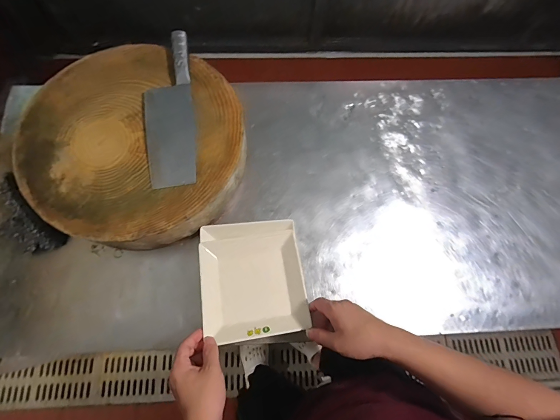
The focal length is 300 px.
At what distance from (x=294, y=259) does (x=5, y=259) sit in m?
0.566

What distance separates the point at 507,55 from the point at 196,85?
2141 mm

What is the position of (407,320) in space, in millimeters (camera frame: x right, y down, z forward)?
(258, 224, 607)

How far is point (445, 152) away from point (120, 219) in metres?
0.712

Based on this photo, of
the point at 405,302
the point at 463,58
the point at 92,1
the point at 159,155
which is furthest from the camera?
the point at 463,58

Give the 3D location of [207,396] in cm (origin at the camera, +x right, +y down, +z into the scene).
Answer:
(-10.4, 26.8, 43.0)

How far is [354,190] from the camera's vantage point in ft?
2.219

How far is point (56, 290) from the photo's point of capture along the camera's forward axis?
595 millimetres

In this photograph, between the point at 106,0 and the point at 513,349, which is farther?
the point at 106,0

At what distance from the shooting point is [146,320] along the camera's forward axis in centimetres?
59.0

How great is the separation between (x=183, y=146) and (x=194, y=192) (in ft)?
0.312

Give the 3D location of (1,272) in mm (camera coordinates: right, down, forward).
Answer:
(-541, 122, 583)

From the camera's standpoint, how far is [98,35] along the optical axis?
169.2 cm

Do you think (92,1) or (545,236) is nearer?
(545,236)

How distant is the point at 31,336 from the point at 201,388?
0.398 metres

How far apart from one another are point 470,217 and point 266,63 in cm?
168.0

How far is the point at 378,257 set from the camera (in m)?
0.633

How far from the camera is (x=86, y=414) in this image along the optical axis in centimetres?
128.3

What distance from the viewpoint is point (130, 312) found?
591 mm

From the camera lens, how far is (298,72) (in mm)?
1974

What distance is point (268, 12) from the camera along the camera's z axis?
1.615 metres

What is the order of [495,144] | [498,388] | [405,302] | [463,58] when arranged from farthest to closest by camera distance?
[463,58], [495,144], [405,302], [498,388]

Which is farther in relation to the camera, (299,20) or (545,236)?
(299,20)
